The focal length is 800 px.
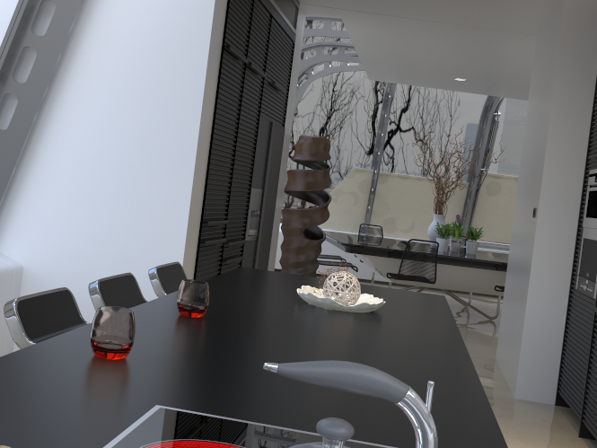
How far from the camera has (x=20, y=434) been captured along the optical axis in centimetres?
118

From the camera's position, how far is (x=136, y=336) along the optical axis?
2.00 m

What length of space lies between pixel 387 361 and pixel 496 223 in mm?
11163

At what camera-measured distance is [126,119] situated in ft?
15.0

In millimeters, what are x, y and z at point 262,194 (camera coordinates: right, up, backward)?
(-289, 238, -6372)

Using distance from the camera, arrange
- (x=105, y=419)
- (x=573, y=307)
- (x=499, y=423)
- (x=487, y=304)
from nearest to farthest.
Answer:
(x=105, y=419), (x=499, y=423), (x=573, y=307), (x=487, y=304)

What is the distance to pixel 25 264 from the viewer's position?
15.3 ft

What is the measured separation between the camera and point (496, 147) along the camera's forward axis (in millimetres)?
12518

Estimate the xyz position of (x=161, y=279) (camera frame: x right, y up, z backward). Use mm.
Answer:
(-613, -248, -3541)

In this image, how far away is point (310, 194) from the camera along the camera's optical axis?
8.17 meters

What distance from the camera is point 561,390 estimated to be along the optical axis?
221 inches

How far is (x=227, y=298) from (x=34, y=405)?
1533 millimetres

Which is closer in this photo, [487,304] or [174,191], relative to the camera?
[174,191]

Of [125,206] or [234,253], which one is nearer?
[125,206]

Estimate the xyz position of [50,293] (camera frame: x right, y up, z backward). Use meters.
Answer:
(-0.79, -0.22, -2.52)

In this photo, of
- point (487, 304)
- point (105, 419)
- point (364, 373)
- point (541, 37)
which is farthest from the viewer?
point (487, 304)

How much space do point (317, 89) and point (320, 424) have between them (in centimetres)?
1139

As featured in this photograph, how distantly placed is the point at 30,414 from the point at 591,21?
17.4 feet

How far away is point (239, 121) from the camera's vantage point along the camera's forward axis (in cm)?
534

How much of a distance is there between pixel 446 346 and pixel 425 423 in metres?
1.59

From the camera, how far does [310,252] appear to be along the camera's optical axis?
25.7ft

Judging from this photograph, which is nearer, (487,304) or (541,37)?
(541,37)

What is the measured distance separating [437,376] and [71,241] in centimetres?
313
